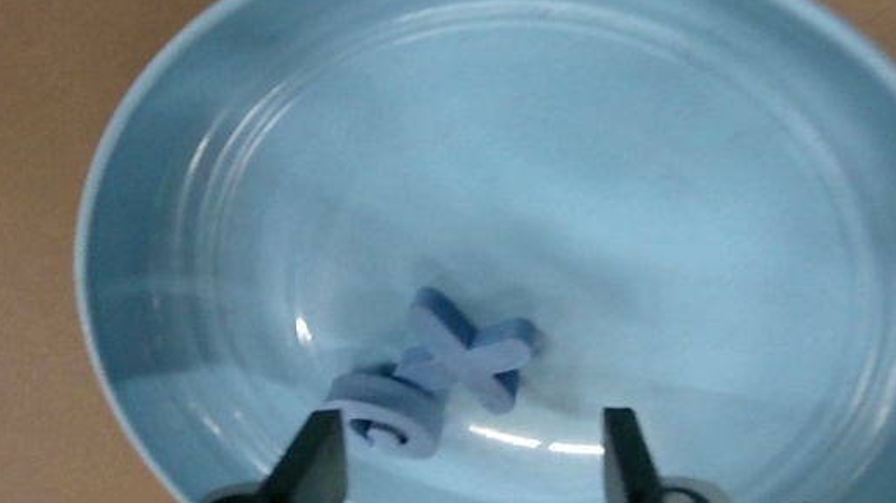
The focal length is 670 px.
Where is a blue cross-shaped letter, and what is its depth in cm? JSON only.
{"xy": [485, 357], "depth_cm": 16.0}
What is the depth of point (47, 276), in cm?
18.0
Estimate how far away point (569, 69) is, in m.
0.134
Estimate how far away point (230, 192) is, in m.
0.151
